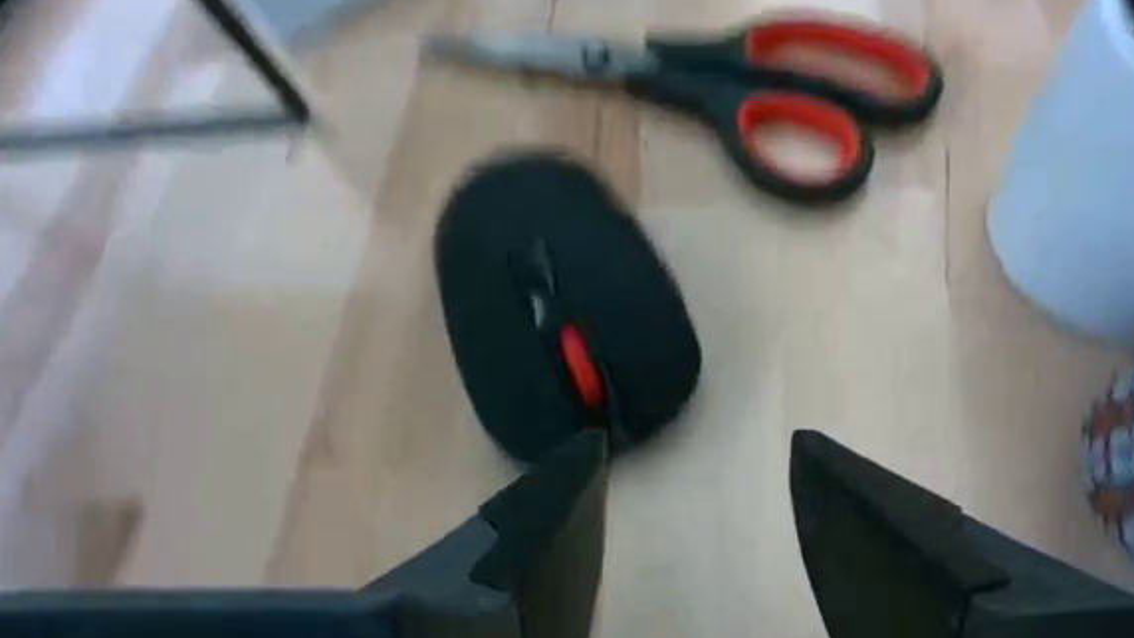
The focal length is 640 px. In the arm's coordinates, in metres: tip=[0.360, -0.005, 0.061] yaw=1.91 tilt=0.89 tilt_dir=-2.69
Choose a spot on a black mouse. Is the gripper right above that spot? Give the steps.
Black mouse: pixel (566, 327)
Going straight down, the gripper lands at: (714, 541)
Offset right in the picture ≈ -0.032 m
Offset up in the picture ≈ 0.044 m
Picture right, in the arm's axes = (cos(yaw), sin(yaw)) = (cos(1.91), sin(1.91)) = (-0.333, 0.943)
Picture up, in the arm's axes = (-sin(yaw), cos(yaw)) = (-0.943, -0.333)
Move = offset right * picture right + offset up * picture up = -0.032 * (-0.333, 0.943) + 0.044 * (-0.943, -0.333) = (-0.031, -0.045) m
New position = tip + move = (0.360, -0.005) + (-0.031, -0.045) = (0.329, -0.050) m
Length of the move = sqrt((-0.031)^2 + (-0.045)^2) = 0.055 m
Lined up (within 0.02 m)? 0.055 >= 0.02, so no
